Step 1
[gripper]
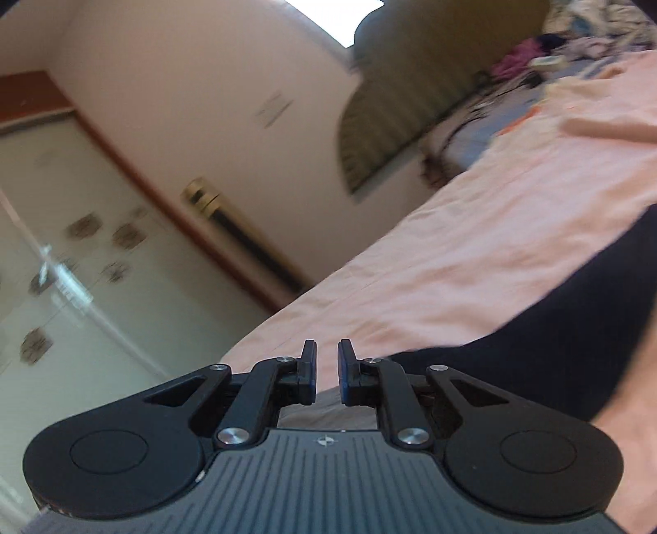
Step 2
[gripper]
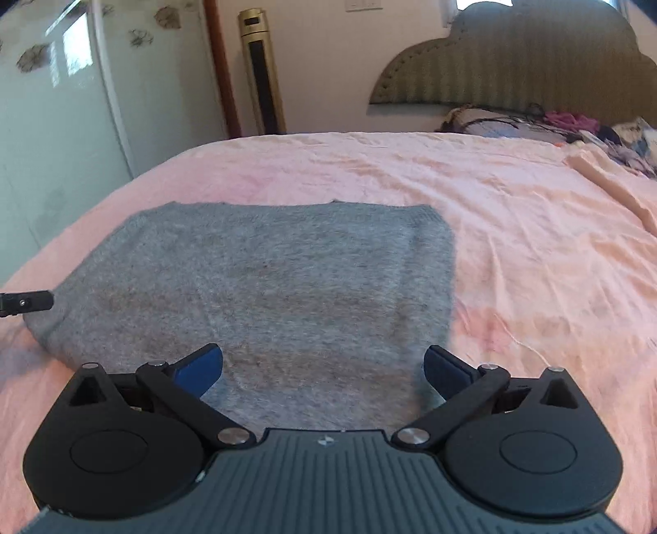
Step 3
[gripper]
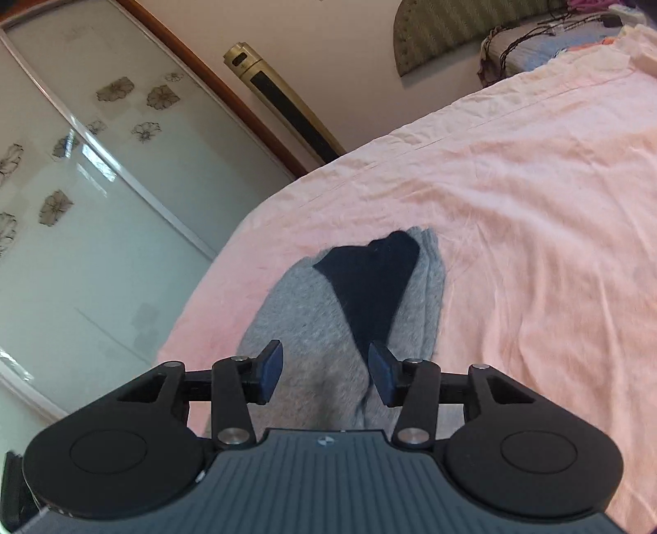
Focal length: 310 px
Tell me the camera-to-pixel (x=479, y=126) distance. 0.35 metres.
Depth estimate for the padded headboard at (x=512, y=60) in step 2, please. 0.91 metres.
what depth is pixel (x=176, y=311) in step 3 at 0.92 metres.
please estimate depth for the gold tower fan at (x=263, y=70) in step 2 1.09 metres.
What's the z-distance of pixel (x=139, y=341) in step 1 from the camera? 0.96 metres.
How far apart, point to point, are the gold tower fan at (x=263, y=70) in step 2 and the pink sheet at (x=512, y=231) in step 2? 1.26 metres.
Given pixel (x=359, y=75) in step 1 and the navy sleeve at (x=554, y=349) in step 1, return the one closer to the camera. The navy sleeve at (x=554, y=349) in step 1.
